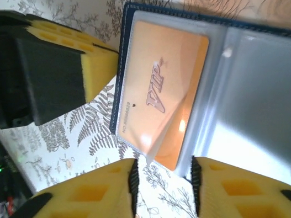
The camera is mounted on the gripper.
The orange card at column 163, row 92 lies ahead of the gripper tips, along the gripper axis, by 5.0 centimeters.
